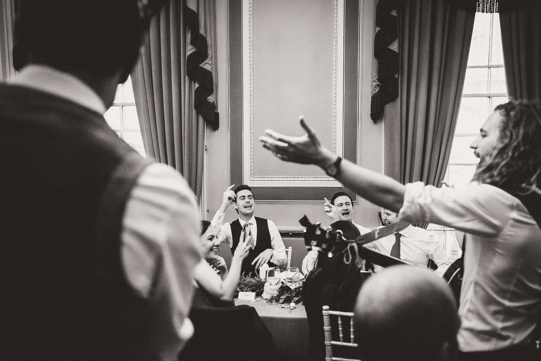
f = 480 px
What's the physical length of the shirt cuff seen at (414,203) (centimeters)? Digits only. 10.6
How far does the white dress shirt seen at (415,248) lie from the point of view of this shot (centimeters)? Digits only. 320.3
Compute the depth of the shirt collar seen at (59,85) in camera coordinates. I need it in centimeters. Digits only. 72.8
